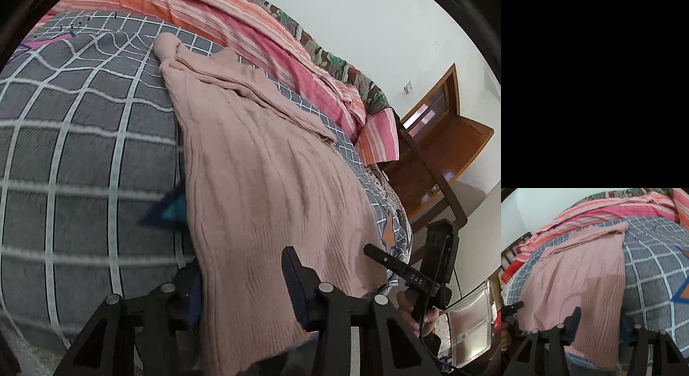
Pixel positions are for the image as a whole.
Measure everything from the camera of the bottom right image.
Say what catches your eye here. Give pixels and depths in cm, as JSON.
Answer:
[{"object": "striped blanket", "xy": [611, 212], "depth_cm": 37.3}, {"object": "knit", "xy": [575, 281], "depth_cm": 14.8}]

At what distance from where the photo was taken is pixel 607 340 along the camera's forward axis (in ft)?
0.274

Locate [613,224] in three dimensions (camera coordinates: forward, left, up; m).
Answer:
(0.369, -0.087, 0.287)

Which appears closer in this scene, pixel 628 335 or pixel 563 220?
pixel 628 335

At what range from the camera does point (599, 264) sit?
15.0 centimetres

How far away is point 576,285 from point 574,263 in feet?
0.204

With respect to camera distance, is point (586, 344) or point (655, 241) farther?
point (655, 241)

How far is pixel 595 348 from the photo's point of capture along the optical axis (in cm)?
8.5

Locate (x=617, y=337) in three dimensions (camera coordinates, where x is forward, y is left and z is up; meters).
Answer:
(0.082, -0.024, -0.061)

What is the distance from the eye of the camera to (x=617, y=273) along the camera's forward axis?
12.1 cm

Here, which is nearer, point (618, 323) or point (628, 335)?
point (628, 335)

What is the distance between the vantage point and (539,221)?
0.841 m

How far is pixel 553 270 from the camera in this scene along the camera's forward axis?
0.627 feet

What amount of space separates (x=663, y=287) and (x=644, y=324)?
0.185 ft

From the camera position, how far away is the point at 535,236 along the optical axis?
73.2 cm

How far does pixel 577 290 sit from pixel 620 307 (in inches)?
2.77

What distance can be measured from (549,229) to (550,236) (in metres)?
0.067

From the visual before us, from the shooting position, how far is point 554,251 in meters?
0.321
